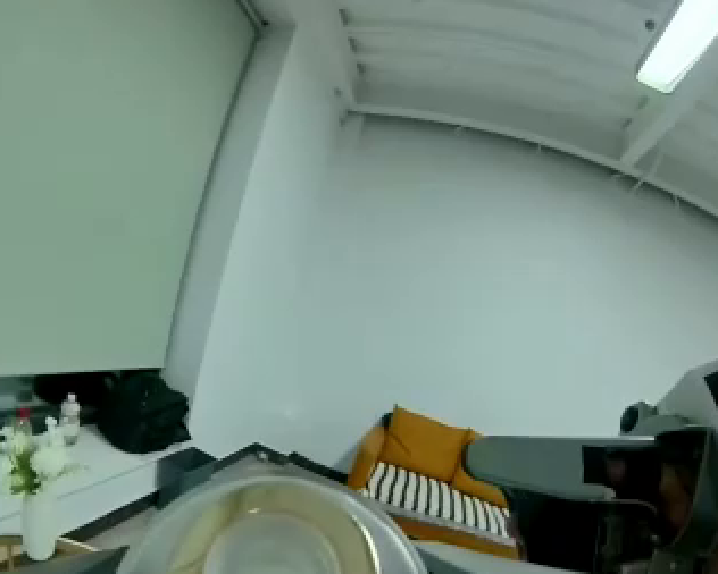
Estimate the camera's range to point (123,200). Somewhere near 1.14m.
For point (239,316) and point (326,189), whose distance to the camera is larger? I think point (326,189).
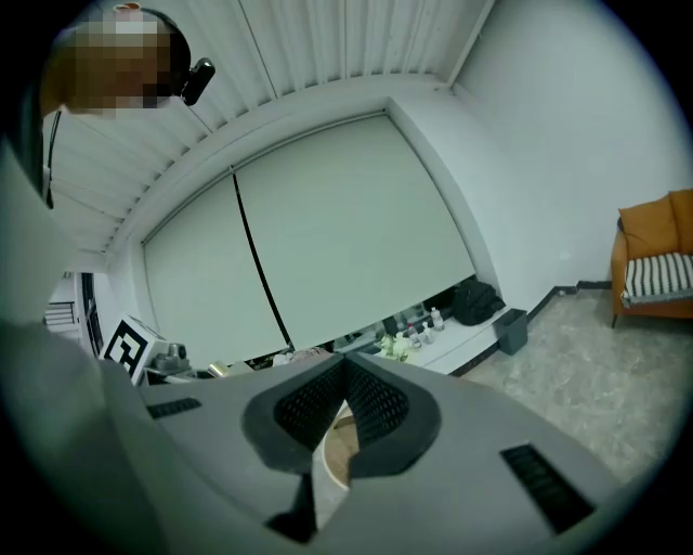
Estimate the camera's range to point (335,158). Somewhere near 1.33m.
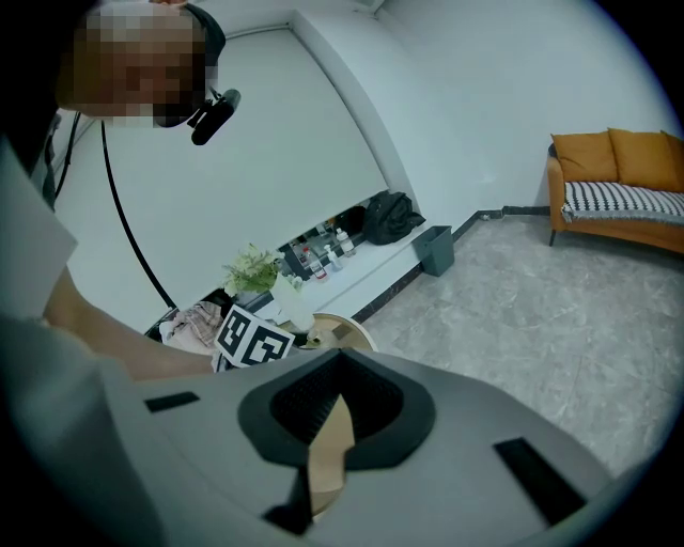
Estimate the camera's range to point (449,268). Somewhere near 1.10m.
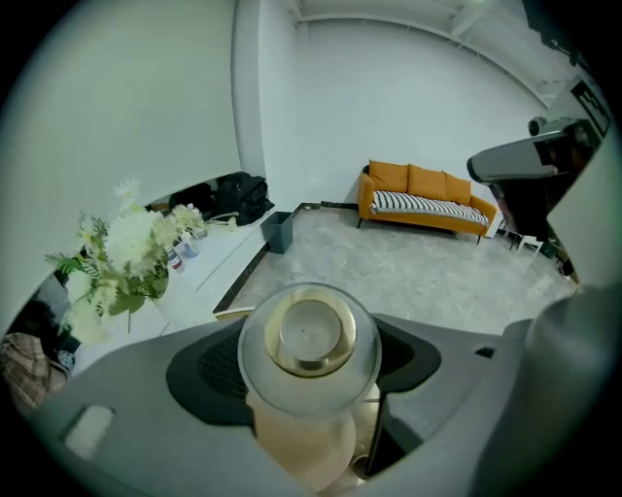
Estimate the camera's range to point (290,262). Somewhere near 1.18m.
